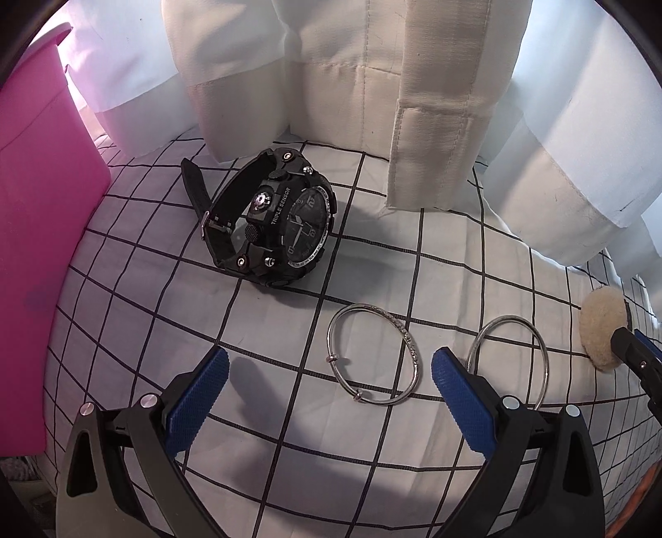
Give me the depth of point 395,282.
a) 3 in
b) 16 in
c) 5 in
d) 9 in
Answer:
c)
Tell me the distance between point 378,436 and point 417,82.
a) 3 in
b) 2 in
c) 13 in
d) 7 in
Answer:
d)
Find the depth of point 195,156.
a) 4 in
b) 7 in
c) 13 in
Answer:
b)
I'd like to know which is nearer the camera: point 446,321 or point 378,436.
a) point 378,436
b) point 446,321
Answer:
a)
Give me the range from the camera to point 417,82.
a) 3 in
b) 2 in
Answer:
a)
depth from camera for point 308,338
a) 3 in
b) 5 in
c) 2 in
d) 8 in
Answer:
b)
